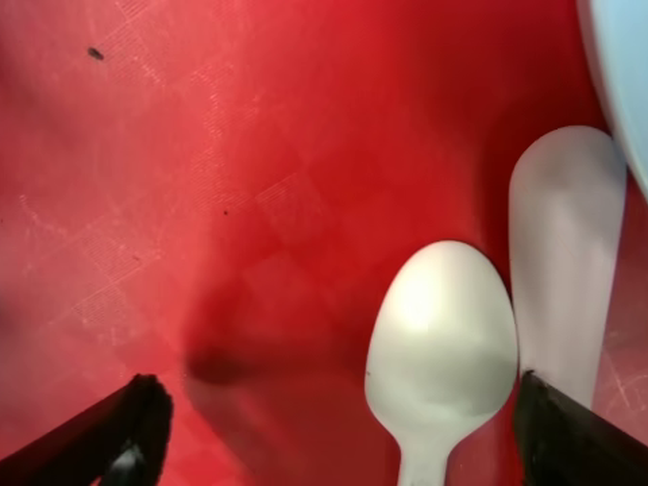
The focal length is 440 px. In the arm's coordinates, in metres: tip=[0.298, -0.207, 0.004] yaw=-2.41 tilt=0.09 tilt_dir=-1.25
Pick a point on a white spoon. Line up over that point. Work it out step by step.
White spoon: at (442, 366)
Spot straight below the gripper: (337, 365)
Error right in the image ≈ 0.025 m
Error up in the image ≈ 0.002 m
Image right, in the arm's axes = (cos(yaw), sin(yaw)) = (cos(-2.41), sin(-2.41)) = (-0.744, -0.668)
Image up, in the arm's axes = (-sin(yaw), cos(yaw)) = (0.668, -0.744)
Move = error right × image right + error up × image up = 0.025 × (-0.744, -0.668) + 0.002 × (0.668, -0.744) = (-0.017, -0.018) m
Target = tip + move = (0.298, -0.207) + (-0.017, -0.018) = (0.281, -0.225) m
Distance to move = √((-0.017)² + (-0.018)²) = 0.025 m
Lined up to begin with (within 0.02 m)? 0.025 ≥ 0.02, so no
